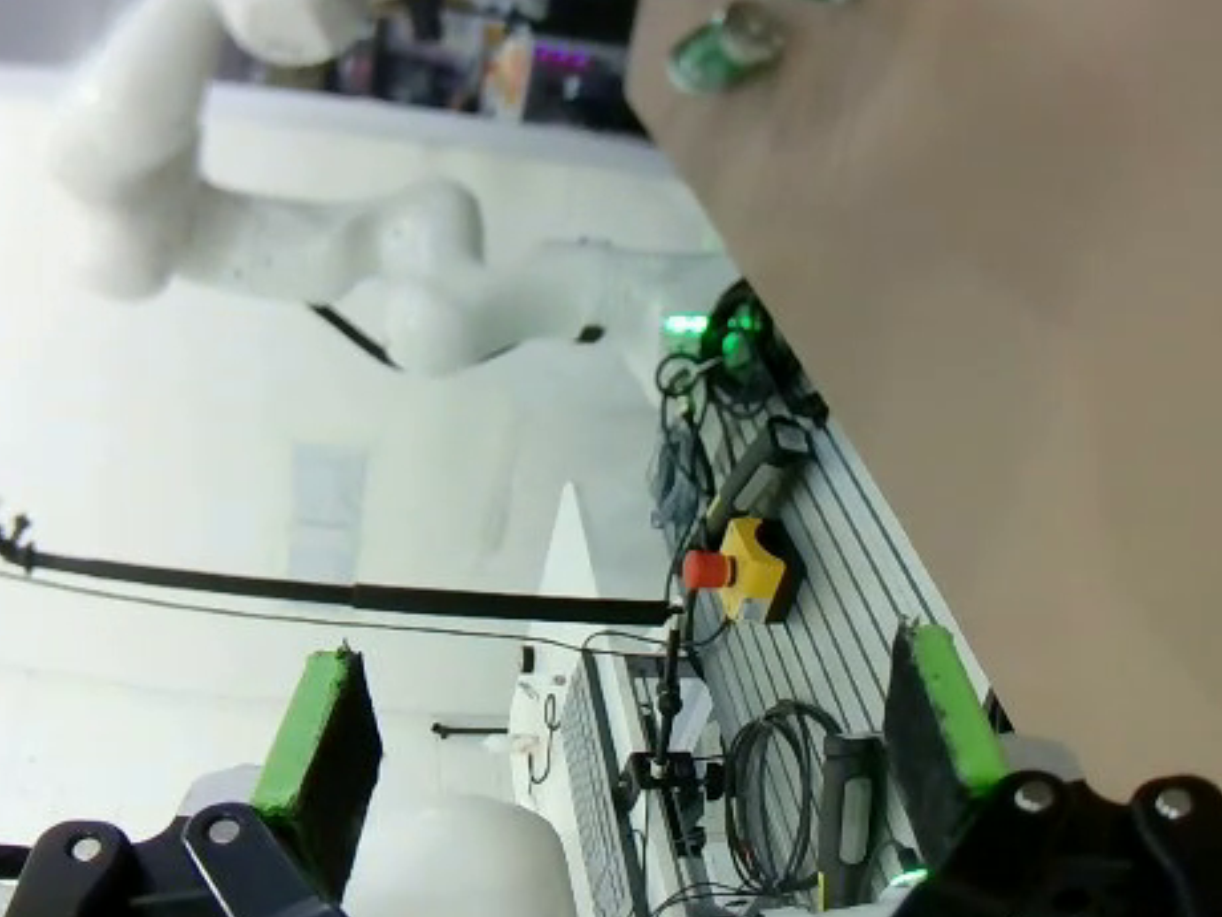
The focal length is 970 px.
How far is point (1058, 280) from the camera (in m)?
0.367
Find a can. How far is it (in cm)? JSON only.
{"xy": [729, 51], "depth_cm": 71.2}
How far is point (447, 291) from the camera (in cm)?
101.9
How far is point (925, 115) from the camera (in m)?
0.483
